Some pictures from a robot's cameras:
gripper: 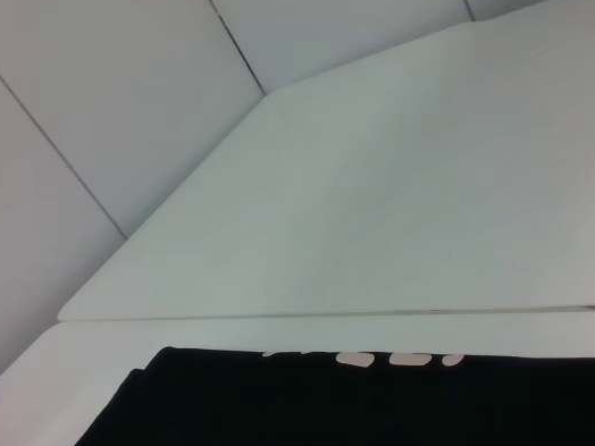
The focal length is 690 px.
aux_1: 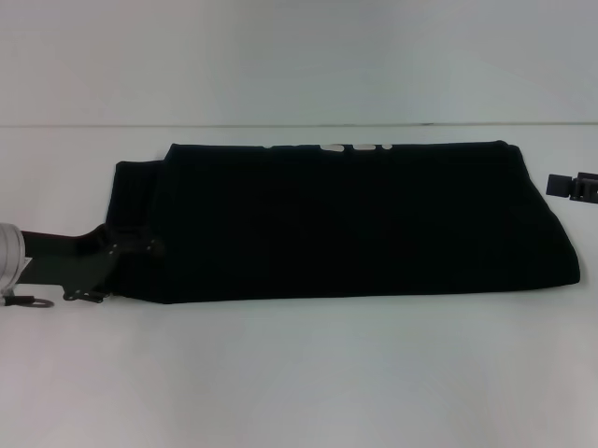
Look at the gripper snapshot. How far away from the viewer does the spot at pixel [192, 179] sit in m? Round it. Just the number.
1.09

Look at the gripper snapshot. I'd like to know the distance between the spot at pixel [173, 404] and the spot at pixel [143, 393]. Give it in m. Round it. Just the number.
0.05

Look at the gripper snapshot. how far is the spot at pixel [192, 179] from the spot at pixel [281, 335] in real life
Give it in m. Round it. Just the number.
0.55

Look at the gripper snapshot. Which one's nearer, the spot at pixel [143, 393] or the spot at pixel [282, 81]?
spot at pixel [143, 393]

